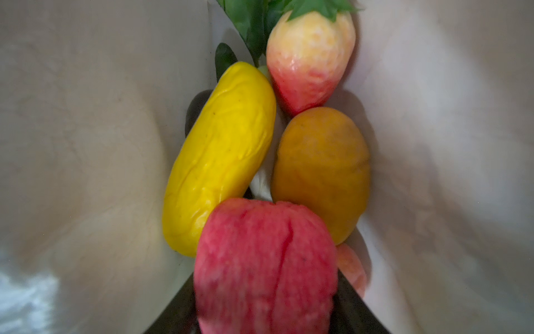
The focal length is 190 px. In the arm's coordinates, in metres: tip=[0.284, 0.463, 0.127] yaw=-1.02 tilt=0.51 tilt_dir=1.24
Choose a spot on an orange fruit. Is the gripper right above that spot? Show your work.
Orange fruit: pixel (320, 170)
Going straight down, the gripper lands at: (264, 272)
Offset right in the picture: about 0.025 m
Offset up in the picture: about 0.047 m
Picture right, in the arm's axes = (cos(yaw), sin(yaw)) = (cos(-1.02), sin(-1.02)) = (0.523, -0.852)
Picture up, in the arm's axes = (-sin(yaw), cos(yaw)) = (0.852, 0.523)
Move = offset right * picture right + offset up * picture up = 0.025 * (0.523, -0.852) + 0.047 * (0.852, 0.523) = (0.053, 0.003) m
Target = tip + move = (0.284, 0.463) + (0.053, 0.003) = (0.337, 0.466) m
Length of the move = sqrt(0.053^2 + 0.003^2) = 0.053 m
Lined up (within 0.02 m)? 0.053 >= 0.02, so no
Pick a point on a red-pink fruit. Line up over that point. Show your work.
Red-pink fruit: pixel (266, 269)
Going straight down, the gripper lands at: (264, 272)
Offset right in the picture: about 0.009 m
Offset up in the picture: about 0.019 m
Picture right, in the arm's axes = (cos(yaw), sin(yaw)) = (cos(-1.02), sin(-1.02)) = (0.523, -0.852)
Picture up, in the arm's axes = (-sin(yaw), cos(yaw)) = (0.852, 0.523)
Move = offset right * picture right + offset up * picture up = 0.009 * (0.523, -0.852) + 0.019 * (0.852, 0.523) = (0.021, 0.002) m
Target = tip + move = (0.284, 0.463) + (0.021, 0.002) = (0.305, 0.465) m
Length of the move = sqrt(0.021^2 + 0.002^2) = 0.021 m
Lined up to begin with (within 0.02 m)? 0.021 >= 0.02, so no
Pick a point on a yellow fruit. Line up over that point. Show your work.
Yellow fruit: pixel (220, 156)
Going straight down, the gripper lands at: (264, 272)
Offset right in the picture: about -0.022 m
Offset up in the picture: about 0.054 m
Picture right, in the arm's axes = (cos(yaw), sin(yaw)) = (cos(-1.02), sin(-1.02)) = (0.523, -0.852)
Picture up, in the arm's axes = (-sin(yaw), cos(yaw)) = (0.852, 0.523)
Move = offset right * picture right + offset up * picture up = -0.022 * (0.523, -0.852) + 0.054 * (0.852, 0.523) = (0.035, 0.047) m
Target = tip + move = (0.284, 0.463) + (0.035, 0.047) = (0.319, 0.510) m
Length of the move = sqrt(0.035^2 + 0.047^2) = 0.059 m
Lined up to begin with (within 0.02 m)? 0.059 >= 0.02, so no
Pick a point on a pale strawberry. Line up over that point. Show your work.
Pale strawberry: pixel (309, 58)
Going straight down, the gripper lands at: (264, 272)
Offset right in the picture: about 0.018 m
Offset up in the picture: about 0.102 m
Picture right, in the arm's axes = (cos(yaw), sin(yaw)) = (cos(-1.02), sin(-1.02)) = (0.523, -0.852)
Picture up, in the arm's axes = (-sin(yaw), cos(yaw)) = (0.852, 0.523)
Move = offset right * picture right + offset up * picture up = 0.018 * (0.523, -0.852) + 0.102 * (0.852, 0.523) = (0.096, 0.038) m
Target = tip + move = (0.284, 0.463) + (0.096, 0.038) = (0.380, 0.501) m
Length of the move = sqrt(0.096^2 + 0.038^2) = 0.103 m
Lined up to begin with (within 0.02 m)? 0.103 >= 0.02, so no
